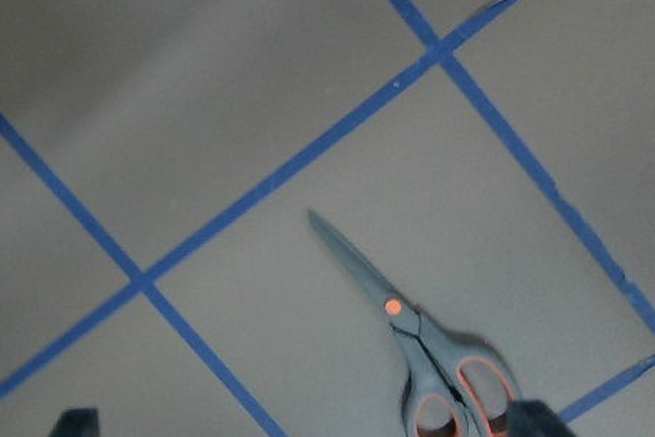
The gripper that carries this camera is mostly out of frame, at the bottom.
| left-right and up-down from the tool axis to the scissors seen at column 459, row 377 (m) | right by 0.11, down by 0.09 |
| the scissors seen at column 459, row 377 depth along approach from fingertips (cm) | 24 |
